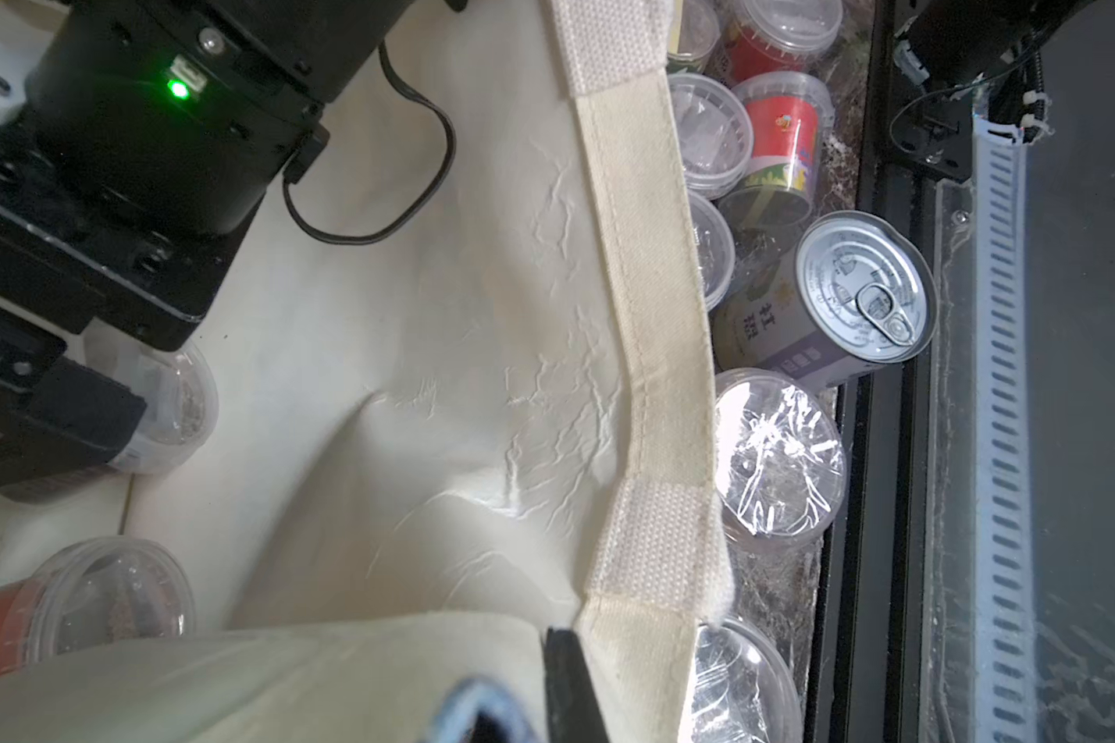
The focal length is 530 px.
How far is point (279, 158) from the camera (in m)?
0.141
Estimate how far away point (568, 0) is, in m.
0.147
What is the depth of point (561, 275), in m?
0.183
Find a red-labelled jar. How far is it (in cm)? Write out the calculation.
Pixel: (785, 19)
Endpoints: (734, 12), (834, 41)
Size in pixels = √((834 - 734)² + (41 - 12)²) = 104 px
Physical size ≈ 6.4 cm
Distance = focal length × physical size / size in pixels = 530 × 6.4 / 104 = 32.6 cm
